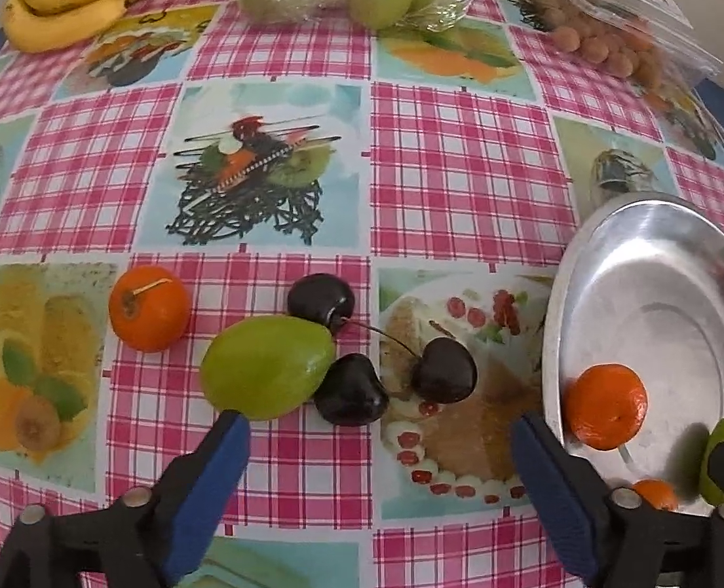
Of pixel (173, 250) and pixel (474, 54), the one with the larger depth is pixel (474, 54).
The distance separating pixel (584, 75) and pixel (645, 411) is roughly 0.275 m.
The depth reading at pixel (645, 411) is 0.142 m.
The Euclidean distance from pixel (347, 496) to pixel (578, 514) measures 0.109 m.
